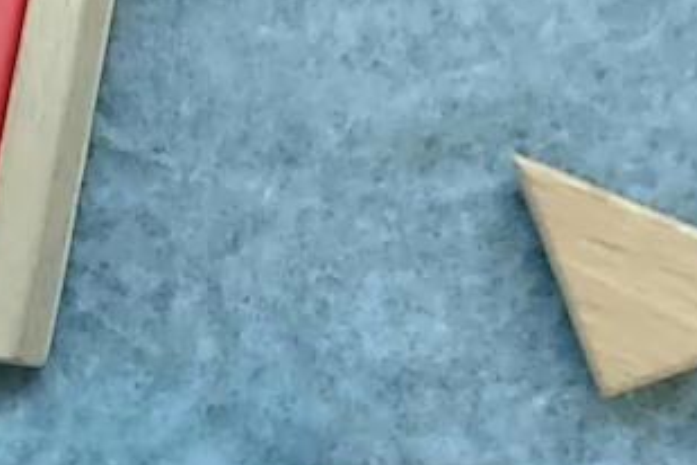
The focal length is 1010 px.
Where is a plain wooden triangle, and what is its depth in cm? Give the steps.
Pixel: (671, 281)
Edge pixels: (626, 391), (694, 226)
Size in the image = √((694 − 626)² + (391 − 226)²) = 178 px
Physical size ≈ 2.2 cm
Depth = focal length × physical size / size in the image = 1010 × 2.2 / 178 = 12.5 cm
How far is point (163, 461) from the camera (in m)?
0.143
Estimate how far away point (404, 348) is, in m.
0.140
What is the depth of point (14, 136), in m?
0.150
